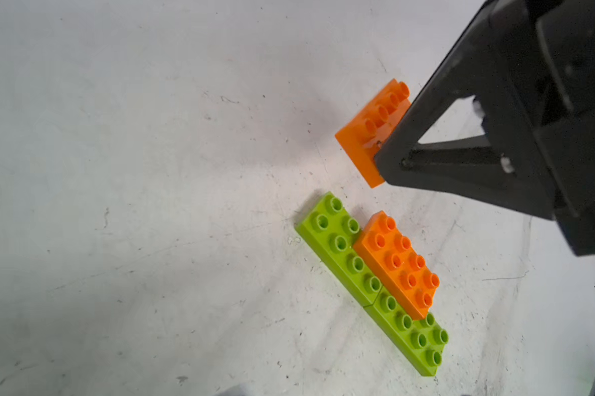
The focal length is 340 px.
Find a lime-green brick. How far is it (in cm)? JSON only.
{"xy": [328, 228], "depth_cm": 19.8}
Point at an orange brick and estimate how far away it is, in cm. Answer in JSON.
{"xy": [382, 245], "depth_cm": 20.3}
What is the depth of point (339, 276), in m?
0.201
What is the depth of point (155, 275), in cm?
14.5
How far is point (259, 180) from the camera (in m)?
0.190
